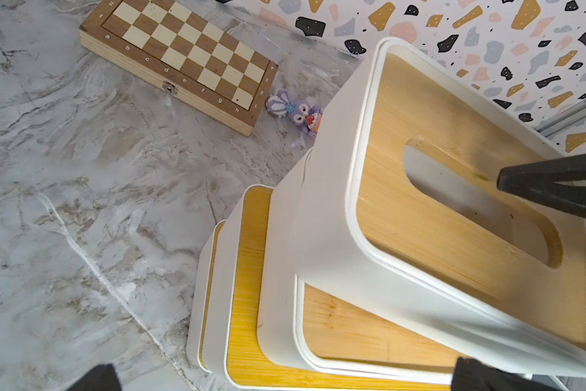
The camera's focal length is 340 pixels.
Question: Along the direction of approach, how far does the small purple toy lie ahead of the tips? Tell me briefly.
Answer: 44.6 centimetres.

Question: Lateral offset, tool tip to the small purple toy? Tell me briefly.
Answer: Just about 1.0 centimetres left.

